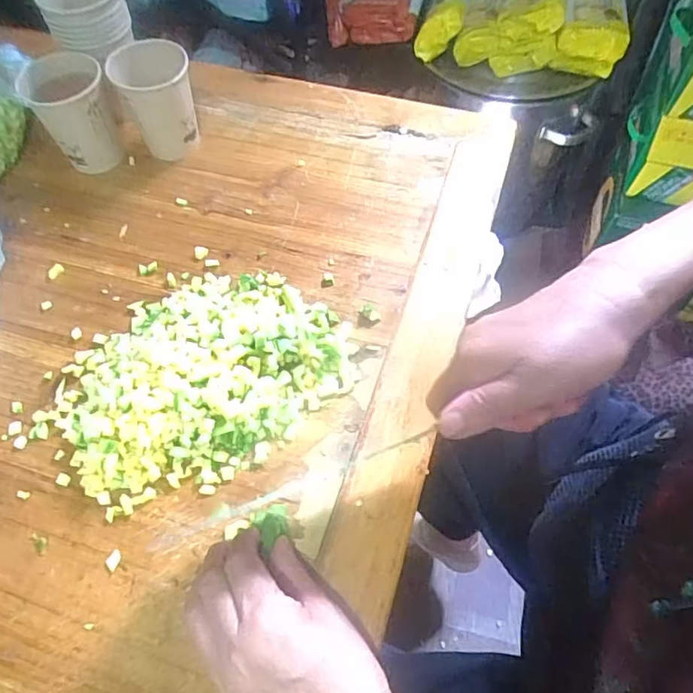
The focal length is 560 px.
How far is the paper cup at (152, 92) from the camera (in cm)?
54.6
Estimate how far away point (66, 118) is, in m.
0.504
